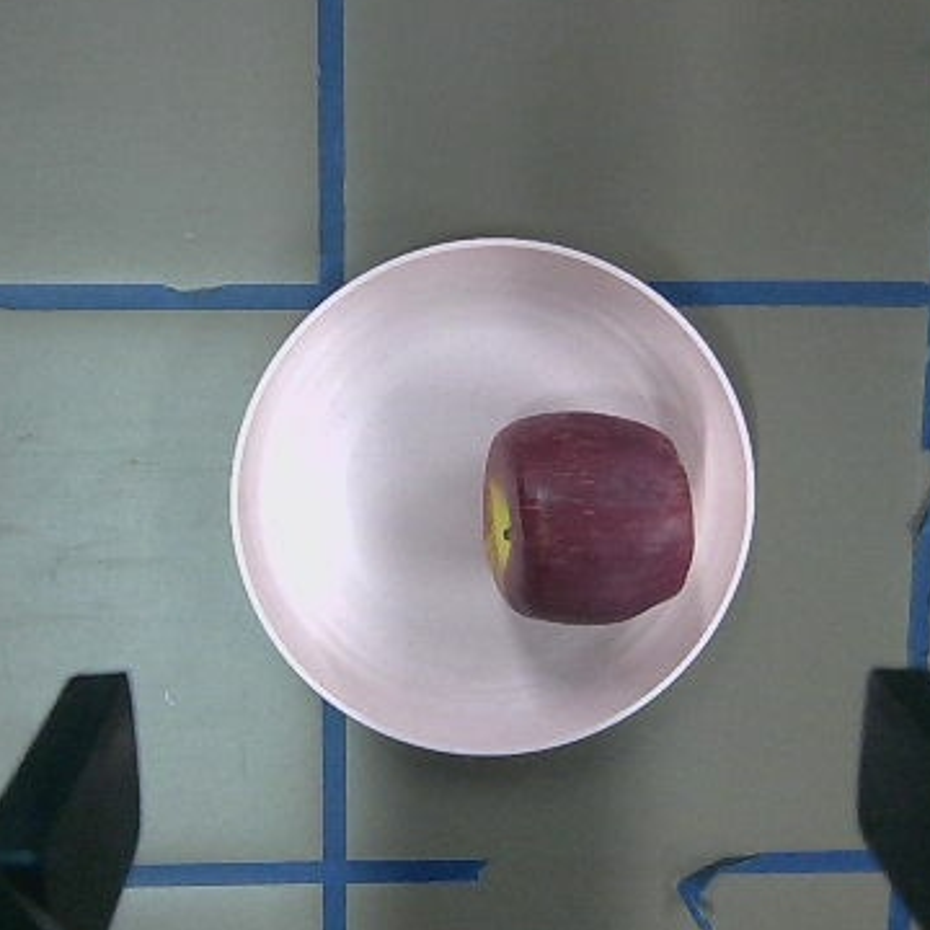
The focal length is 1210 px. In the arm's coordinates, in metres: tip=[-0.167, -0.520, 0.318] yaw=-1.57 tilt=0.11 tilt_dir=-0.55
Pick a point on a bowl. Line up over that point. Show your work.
Bowl: pixel (378, 409)
Where the gripper would land: (413, 420)
Gap right in the picture ≈ -0.014 m
Gap up in the picture ≈ 0.005 m
Picture right, in the arm's axes = (cos(yaw), sin(yaw)) = (cos(-1.57), sin(-1.57)) = (0.001, -1.000)
Picture up, in the arm's axes = (-sin(yaw), cos(yaw)) = (1.000, 0.001)
Move = gap right × picture right + gap up × picture up = -0.014 × (0.001, -1.000) + 0.005 × (1.000, 0.001) = (0.005, 0.014) m
New position = tip + move = (-0.167, -0.520) + (0.005, 0.014) = (-0.162, -0.506) m
Distance to move = √(0.005² + 0.014²) = 0.015 m
Already lined up (within 0.02 m)? 0.015 < 0.02, so yes
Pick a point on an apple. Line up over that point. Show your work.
Apple: pixel (585, 486)
Where the gripper would land: (413, 420)
Gap right in the picture ≈ 0.054 m
Gap up in the picture ≈ -0.014 m
Picture right, in the arm's axes = (cos(yaw), sin(yaw)) = (cos(-1.57), sin(-1.57)) = (0.001, -1.000)
Picture up, in the arm's axes = (-sin(yaw), cos(yaw)) = (1.000, 0.001)
Move = gap right × picture right + gap up × picture up = 0.054 × (0.001, -1.000) + (-0.014) × (1.000, 0.001) = (-0.014, -0.054) m
New position = tip + move = (-0.167, -0.520) + (-0.014, -0.054) = (-0.181, -0.574) m
Distance to move = √((-0.014)² + (-0.054)²) = 0.056 m
Already lined up (within 0.02 m)? 0.056 ≥ 0.02, so no
